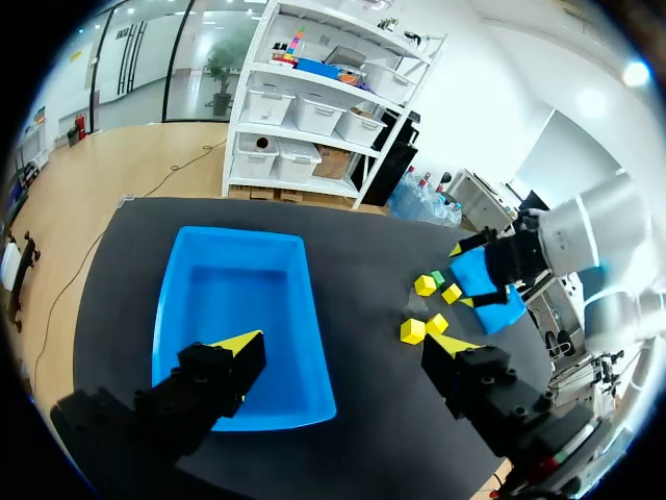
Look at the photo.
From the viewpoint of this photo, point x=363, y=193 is 179 cm away.
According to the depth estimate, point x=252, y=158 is 126 cm from the camera.
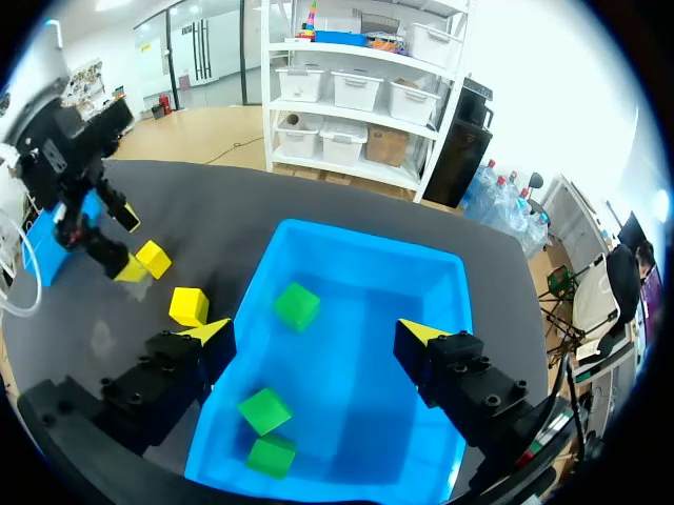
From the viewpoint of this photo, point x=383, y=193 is 148 cm away.
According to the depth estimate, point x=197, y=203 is 30 cm from the camera.
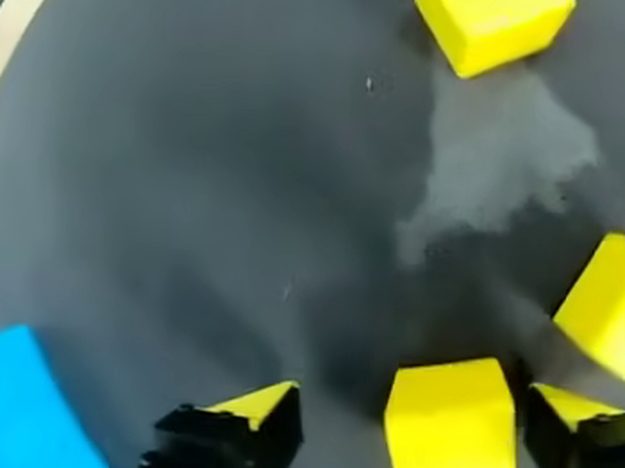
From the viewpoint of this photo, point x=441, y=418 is 7 cm away.
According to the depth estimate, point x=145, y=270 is 13 cm from the camera.
